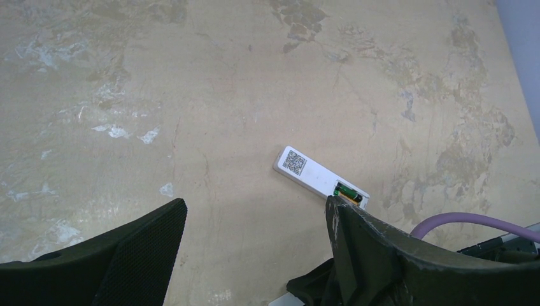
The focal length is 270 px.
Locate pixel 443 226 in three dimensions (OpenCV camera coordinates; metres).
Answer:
(0.291, 0.122, 0.465)

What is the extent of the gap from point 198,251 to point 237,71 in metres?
0.248

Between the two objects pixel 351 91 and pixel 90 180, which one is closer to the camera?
pixel 90 180

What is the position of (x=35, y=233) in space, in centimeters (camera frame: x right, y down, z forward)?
(-24.9, 8.1, 28.3)

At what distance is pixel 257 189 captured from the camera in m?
0.370

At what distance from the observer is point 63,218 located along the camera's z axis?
11.52 inches

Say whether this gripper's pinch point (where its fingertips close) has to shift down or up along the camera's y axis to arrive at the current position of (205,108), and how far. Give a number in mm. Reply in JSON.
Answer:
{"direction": "up", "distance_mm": 88}

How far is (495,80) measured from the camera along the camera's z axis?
58.7cm

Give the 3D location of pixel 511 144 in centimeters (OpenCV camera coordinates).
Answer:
(49.7, -2.3, 56.6)

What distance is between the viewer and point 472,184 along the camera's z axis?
0.507m

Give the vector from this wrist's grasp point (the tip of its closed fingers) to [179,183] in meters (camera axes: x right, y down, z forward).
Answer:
(-0.110, 0.011, 0.190)

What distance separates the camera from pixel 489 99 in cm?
56.9

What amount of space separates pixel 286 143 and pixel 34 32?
0.333m

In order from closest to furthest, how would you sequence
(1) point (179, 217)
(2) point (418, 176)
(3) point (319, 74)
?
(1) point (179, 217)
(3) point (319, 74)
(2) point (418, 176)

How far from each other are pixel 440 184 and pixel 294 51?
0.343 meters

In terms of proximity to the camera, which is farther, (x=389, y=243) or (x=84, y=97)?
(x=84, y=97)

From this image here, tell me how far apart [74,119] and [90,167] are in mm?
59

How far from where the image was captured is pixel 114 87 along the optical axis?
0.333m

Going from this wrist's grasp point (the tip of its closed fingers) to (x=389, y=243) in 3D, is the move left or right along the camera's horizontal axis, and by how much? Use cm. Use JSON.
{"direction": "right", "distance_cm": 4.3}

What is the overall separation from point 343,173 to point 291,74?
172mm

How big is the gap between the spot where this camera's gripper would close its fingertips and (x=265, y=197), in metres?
0.225

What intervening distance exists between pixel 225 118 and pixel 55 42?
0.217 m

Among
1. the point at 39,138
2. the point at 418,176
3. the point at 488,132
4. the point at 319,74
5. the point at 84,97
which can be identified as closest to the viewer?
the point at 39,138

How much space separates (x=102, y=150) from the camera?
31.7cm

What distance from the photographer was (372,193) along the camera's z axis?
1.410 feet

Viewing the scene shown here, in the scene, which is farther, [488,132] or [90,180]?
[488,132]

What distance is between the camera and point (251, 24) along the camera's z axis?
0.413 m
